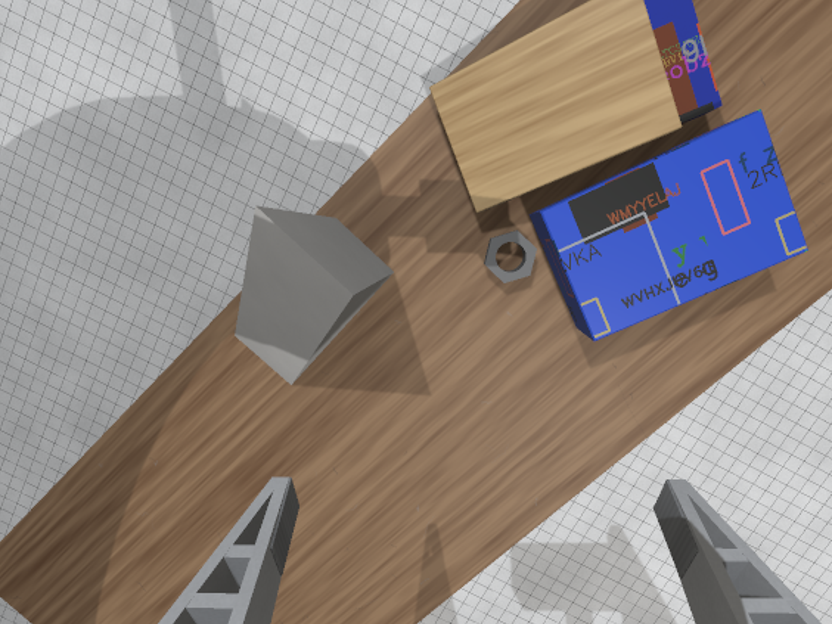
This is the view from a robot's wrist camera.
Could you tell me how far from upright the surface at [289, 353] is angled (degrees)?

39°

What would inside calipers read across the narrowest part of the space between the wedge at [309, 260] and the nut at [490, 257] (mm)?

52 mm

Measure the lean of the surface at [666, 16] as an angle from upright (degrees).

90°

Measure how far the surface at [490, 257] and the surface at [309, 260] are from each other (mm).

124 mm

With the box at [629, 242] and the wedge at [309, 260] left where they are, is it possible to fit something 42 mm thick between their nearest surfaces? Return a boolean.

true

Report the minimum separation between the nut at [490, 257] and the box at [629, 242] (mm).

5 mm

